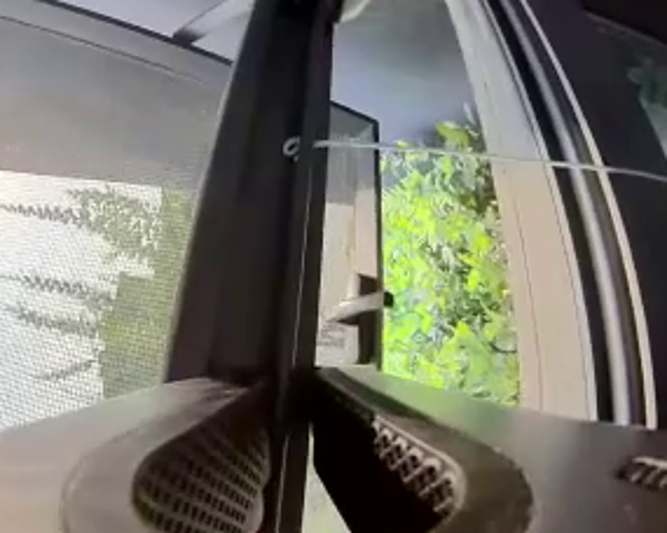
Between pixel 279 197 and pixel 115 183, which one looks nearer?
pixel 279 197

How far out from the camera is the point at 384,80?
56.8 centimetres

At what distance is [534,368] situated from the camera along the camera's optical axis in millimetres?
235

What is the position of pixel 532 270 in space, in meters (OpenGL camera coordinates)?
(0.142, -0.006, -0.241)

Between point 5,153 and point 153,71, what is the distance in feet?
0.783

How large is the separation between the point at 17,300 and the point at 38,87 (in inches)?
11.01

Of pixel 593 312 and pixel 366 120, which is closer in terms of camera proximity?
pixel 593 312

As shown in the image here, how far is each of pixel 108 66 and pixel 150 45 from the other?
70 millimetres

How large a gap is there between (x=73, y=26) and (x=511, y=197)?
57.9 cm

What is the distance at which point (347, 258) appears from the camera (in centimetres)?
52.2

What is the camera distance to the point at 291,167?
12.8 cm

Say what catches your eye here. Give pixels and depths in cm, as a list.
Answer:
- bar (284, 181): 12.6 cm

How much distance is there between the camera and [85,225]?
0.347 meters

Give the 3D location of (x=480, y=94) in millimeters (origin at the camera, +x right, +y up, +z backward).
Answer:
(152, 166, -314)

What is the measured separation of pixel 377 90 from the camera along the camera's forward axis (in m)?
0.588

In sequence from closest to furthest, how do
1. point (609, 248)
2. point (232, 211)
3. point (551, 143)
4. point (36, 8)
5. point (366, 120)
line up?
point (232, 211)
point (609, 248)
point (551, 143)
point (36, 8)
point (366, 120)

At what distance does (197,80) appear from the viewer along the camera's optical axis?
45.4 centimetres

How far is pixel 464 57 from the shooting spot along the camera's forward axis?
34.0cm
